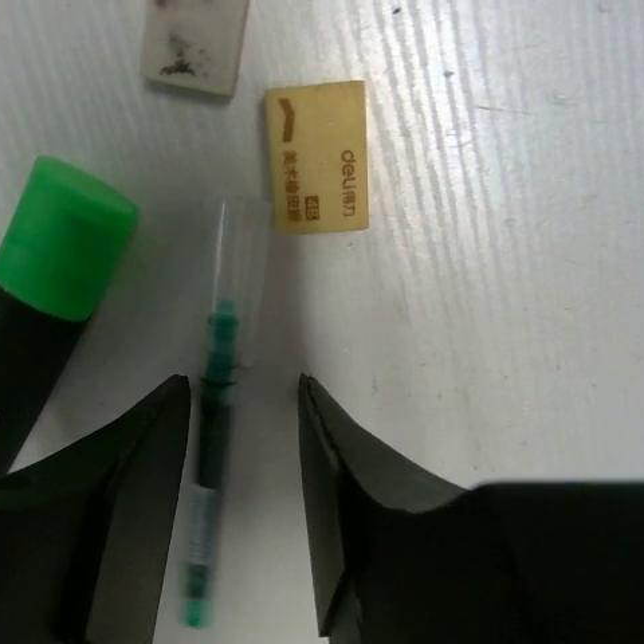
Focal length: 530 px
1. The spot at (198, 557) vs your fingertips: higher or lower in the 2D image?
lower
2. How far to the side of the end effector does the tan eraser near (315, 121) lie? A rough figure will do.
17 millimeters to the right
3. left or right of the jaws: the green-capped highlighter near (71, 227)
left
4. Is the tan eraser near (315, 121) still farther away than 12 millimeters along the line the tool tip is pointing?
yes
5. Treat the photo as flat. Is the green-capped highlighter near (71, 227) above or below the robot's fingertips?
above
